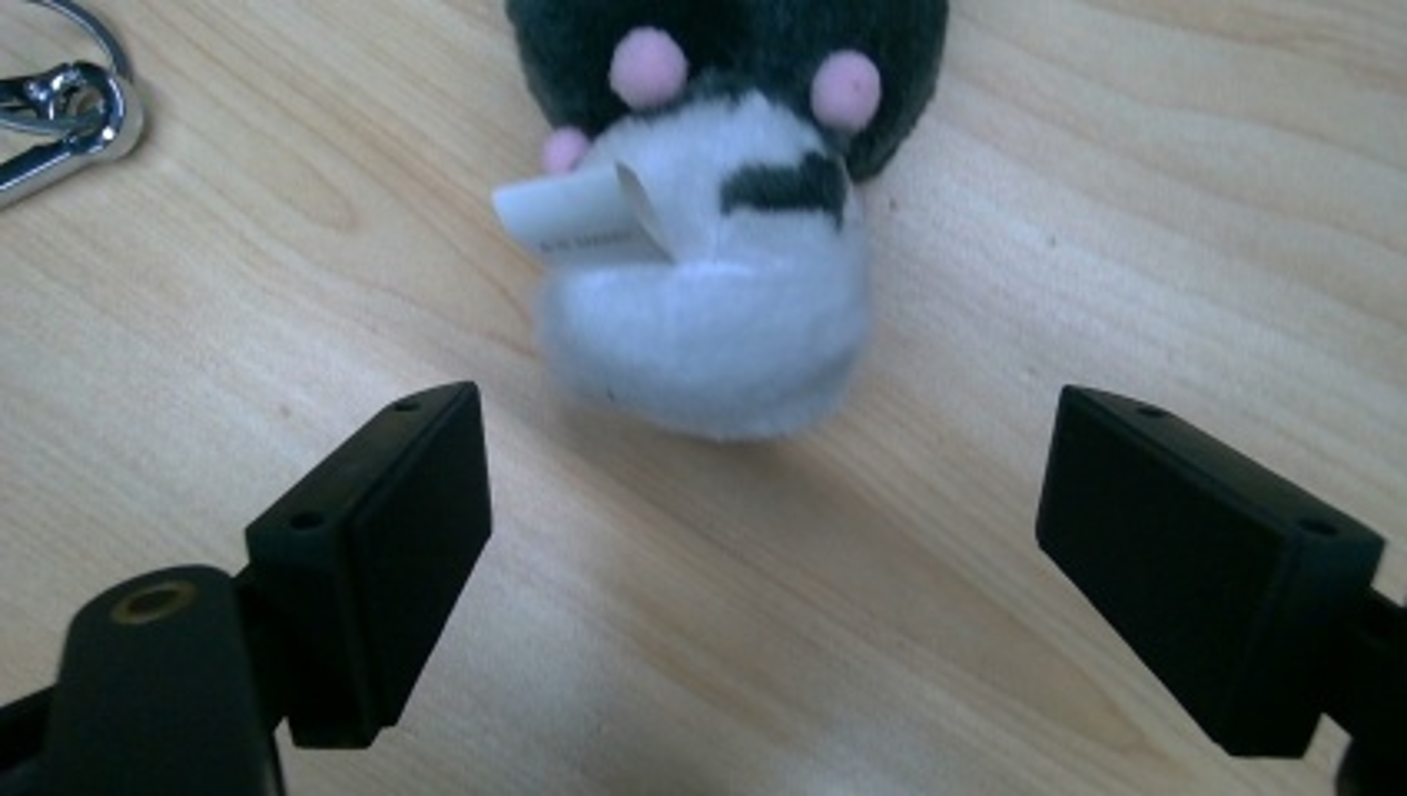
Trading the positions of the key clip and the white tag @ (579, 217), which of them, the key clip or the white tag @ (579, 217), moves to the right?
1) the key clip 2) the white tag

1

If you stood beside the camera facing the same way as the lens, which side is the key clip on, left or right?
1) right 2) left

2

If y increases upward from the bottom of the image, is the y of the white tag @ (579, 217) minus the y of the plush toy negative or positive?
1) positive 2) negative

2

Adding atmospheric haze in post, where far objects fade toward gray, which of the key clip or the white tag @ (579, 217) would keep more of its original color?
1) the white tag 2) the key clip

1

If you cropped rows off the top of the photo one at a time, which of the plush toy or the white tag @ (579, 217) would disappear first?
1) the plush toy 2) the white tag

1

